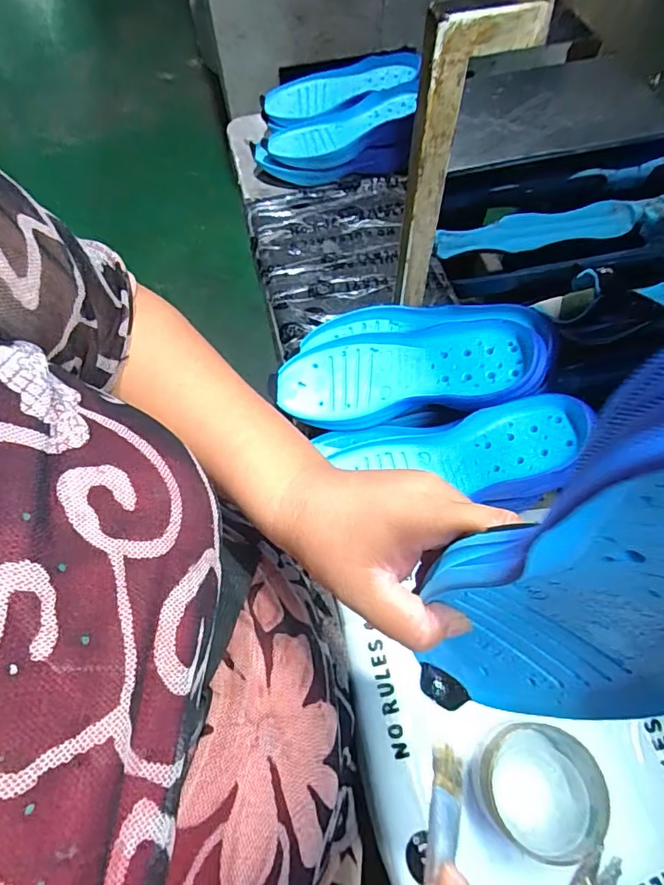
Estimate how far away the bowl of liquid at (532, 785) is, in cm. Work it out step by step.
Edges: (540, 723), (541, 863)
Real size ≈ 10.4 cm
Size in the image = sqrt((541 - 540)^2 + (863 - 723)^2) = 140 px
Focal length ≈ 500 px
Distance from the camera = focal length * real size / size in the image = 500 * 10.4 / 140 = 37.1 cm
